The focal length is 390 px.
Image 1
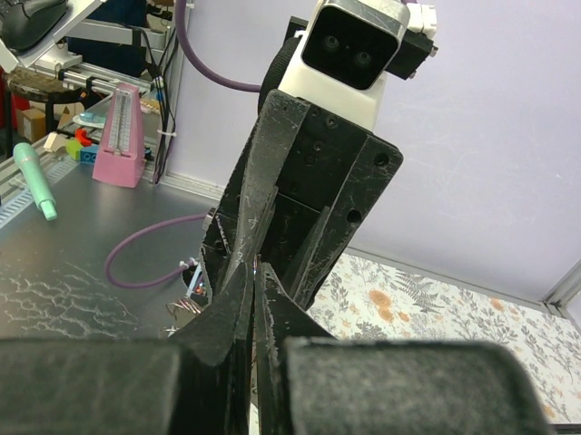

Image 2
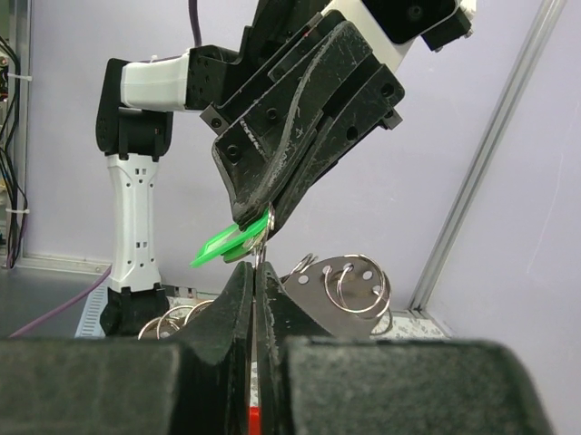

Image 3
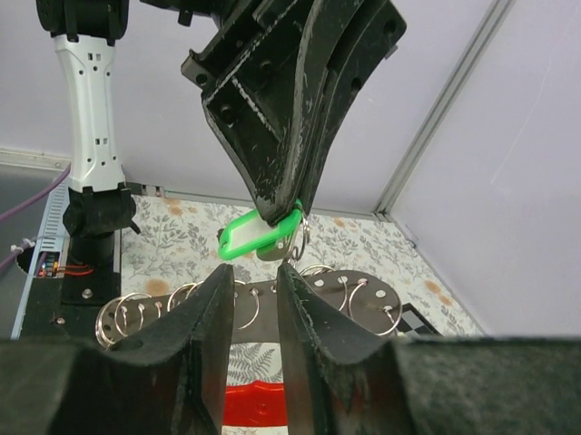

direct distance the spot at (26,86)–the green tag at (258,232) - 752 mm.
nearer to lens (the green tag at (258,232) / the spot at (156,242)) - The green tag at (258,232).
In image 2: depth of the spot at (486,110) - 971 mm.
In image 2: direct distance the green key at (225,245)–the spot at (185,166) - 699 mm.
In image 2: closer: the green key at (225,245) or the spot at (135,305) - The green key at (225,245).
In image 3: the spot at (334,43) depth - 182 mm.
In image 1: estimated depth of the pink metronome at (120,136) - 778 mm.
